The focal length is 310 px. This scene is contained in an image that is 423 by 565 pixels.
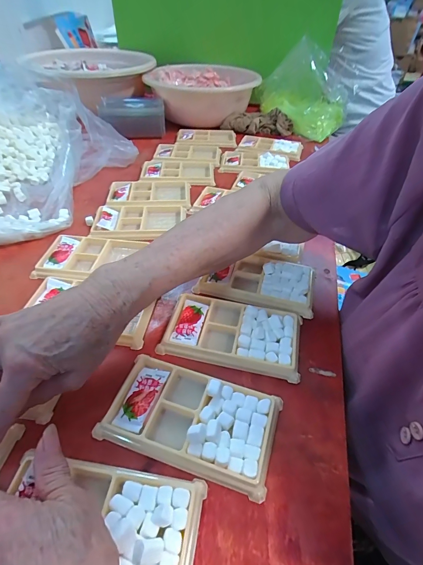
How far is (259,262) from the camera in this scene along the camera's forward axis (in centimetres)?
40.2

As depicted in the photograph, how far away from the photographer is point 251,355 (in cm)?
29.9

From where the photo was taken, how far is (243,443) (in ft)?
0.79

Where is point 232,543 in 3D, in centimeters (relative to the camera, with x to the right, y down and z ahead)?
(1.4, 17.0, 20.5)

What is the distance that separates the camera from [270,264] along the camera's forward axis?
0.39 m

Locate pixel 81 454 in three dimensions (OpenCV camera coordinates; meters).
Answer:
(-0.100, 0.132, 0.242)

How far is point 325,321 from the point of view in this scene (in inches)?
13.68

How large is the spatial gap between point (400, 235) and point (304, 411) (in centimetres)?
16.9

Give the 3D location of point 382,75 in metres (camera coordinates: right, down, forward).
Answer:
(0.555, -0.671, 1.020)

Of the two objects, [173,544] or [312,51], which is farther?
[312,51]

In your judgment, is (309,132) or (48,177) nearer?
(48,177)

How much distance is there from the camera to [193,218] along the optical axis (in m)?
0.31

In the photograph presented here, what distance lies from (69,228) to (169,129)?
425 mm

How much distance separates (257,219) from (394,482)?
25.6 cm

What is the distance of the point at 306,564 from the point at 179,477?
0.314 ft

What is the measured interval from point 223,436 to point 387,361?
0.15 metres

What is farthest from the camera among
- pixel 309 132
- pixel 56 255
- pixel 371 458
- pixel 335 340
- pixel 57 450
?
pixel 309 132

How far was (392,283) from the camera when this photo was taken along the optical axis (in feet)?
0.90

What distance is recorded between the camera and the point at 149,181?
0.55m

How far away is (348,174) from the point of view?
0.27 meters

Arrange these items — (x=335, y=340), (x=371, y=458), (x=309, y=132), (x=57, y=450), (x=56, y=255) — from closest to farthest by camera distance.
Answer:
(x=57, y=450)
(x=371, y=458)
(x=335, y=340)
(x=56, y=255)
(x=309, y=132)

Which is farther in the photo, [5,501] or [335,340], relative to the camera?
[335,340]

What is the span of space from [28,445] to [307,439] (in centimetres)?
22.0
